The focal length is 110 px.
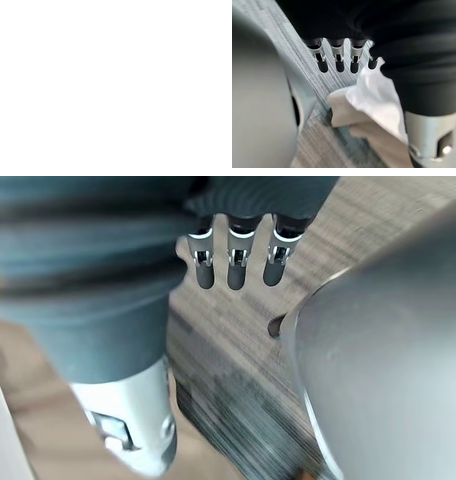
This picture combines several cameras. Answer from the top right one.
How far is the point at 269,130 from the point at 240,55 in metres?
0.07

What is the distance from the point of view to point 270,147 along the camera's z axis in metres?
0.10

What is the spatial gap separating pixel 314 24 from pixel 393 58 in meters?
0.06

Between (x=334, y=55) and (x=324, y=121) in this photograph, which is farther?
(x=324, y=121)

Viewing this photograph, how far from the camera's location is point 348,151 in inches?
20.41

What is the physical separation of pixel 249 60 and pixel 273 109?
0.151 feet

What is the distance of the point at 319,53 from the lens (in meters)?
0.13

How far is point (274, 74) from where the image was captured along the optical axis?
4.10 inches

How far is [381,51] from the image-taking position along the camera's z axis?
0.06 m

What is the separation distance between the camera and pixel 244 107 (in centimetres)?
7.8

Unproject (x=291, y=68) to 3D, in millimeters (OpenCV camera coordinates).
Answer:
(-66, -23, 126)

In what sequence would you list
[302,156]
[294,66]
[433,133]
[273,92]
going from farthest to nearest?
[302,156]
[294,66]
[273,92]
[433,133]

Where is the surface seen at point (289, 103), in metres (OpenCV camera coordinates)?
(-0.064, 0.018, 0.117)

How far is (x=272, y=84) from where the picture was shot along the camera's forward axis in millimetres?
101

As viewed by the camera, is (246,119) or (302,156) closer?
(246,119)

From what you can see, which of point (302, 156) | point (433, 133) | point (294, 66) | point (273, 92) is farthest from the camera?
point (302, 156)

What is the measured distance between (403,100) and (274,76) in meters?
0.12

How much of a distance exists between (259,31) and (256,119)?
0.08 m

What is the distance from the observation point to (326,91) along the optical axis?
1.732ft

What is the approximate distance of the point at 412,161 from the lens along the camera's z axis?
8.6cm

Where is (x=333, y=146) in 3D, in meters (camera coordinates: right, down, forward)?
(-0.063, 0.278, 0.499)

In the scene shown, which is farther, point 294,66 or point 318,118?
point 318,118
